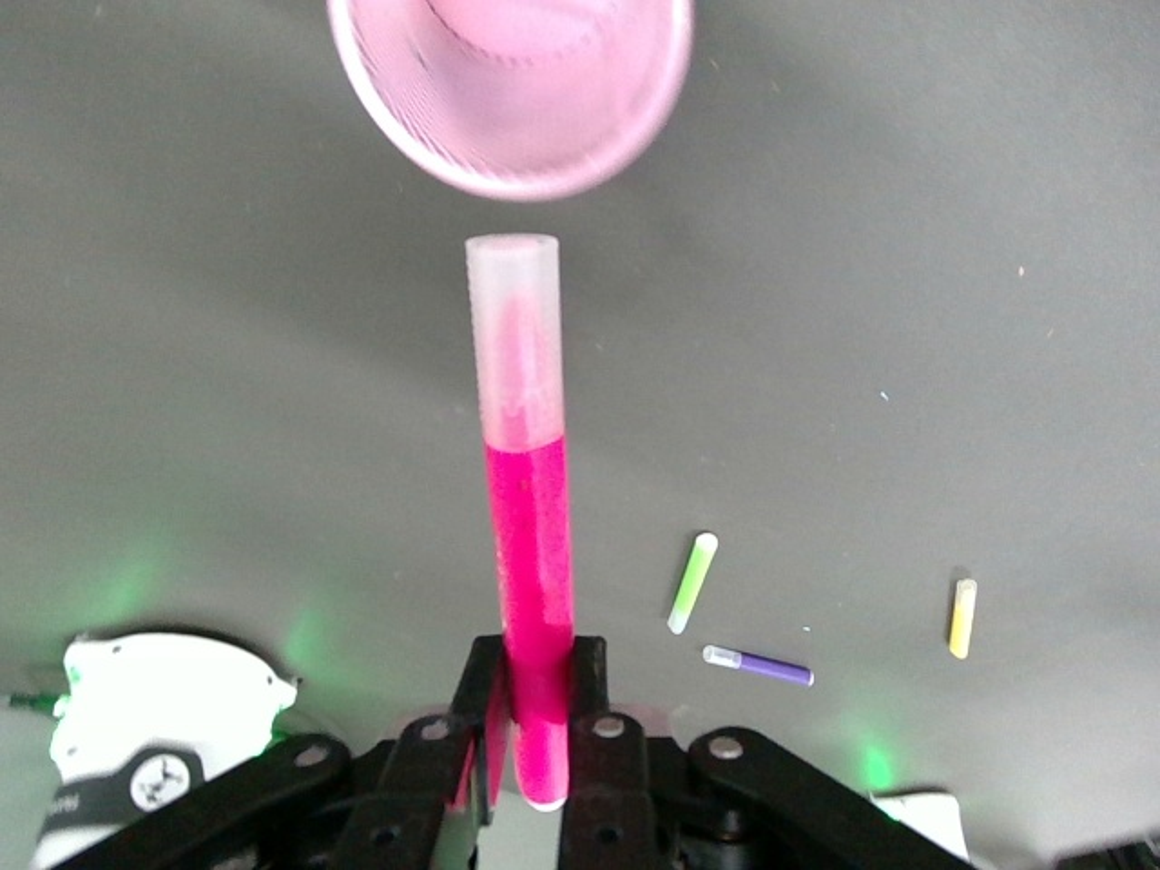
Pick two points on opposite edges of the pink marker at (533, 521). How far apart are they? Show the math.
Actual size ≈ 1.4 cm
Opposite edges: (494, 524), (568, 520)
Size in pixels = √((568 − 494)² + (524 − 520)²) = 74 px
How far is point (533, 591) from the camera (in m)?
0.139
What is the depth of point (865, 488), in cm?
47.7
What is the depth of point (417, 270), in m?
0.341
